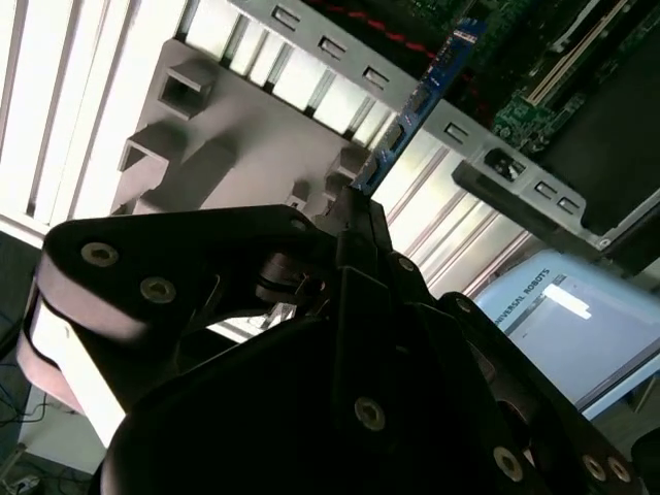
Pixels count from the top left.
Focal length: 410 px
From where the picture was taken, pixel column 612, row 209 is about 0.218 meters away.
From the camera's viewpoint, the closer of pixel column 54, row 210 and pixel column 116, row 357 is pixel column 116, row 357.
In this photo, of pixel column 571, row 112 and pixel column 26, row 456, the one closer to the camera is pixel column 571, row 112.
